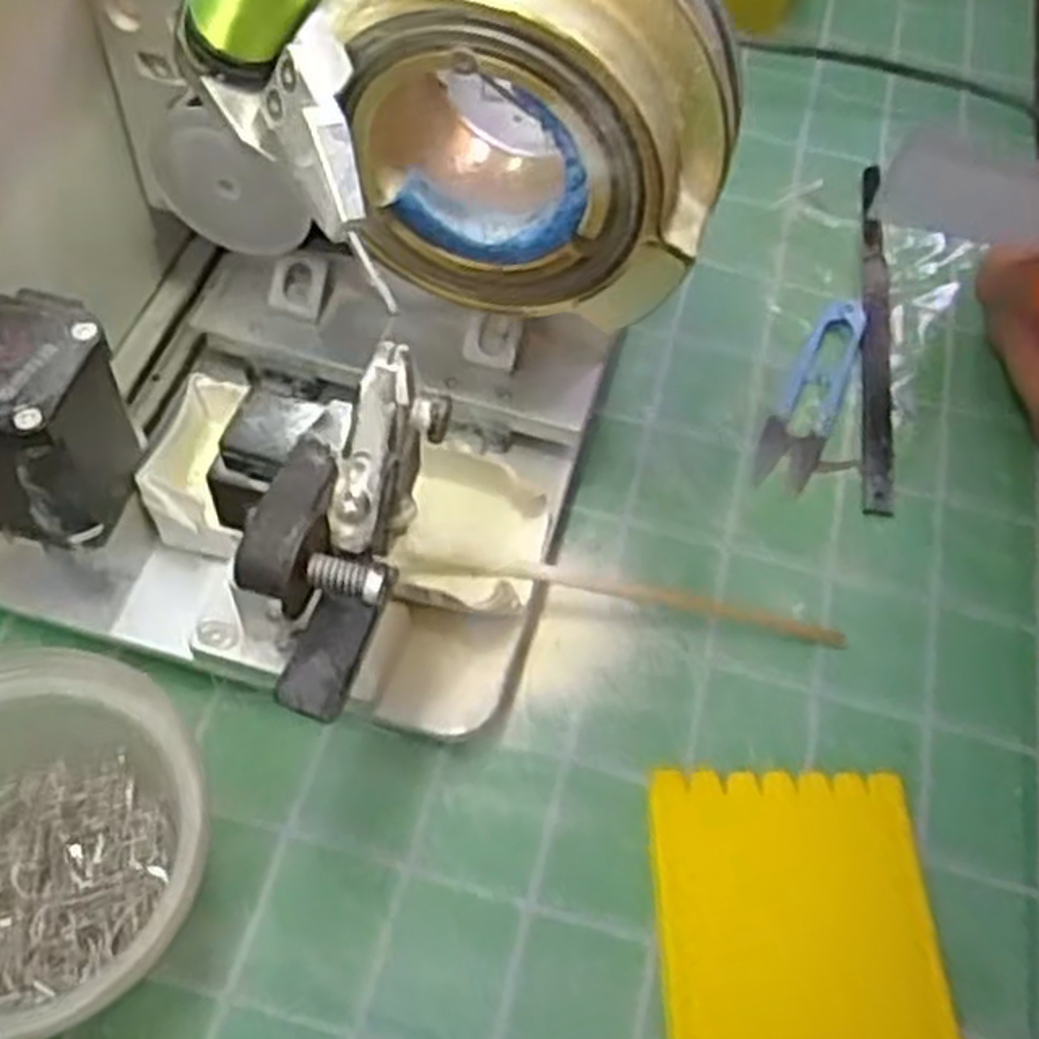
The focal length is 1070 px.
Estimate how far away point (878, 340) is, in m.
0.456
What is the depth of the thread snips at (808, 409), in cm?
43.5
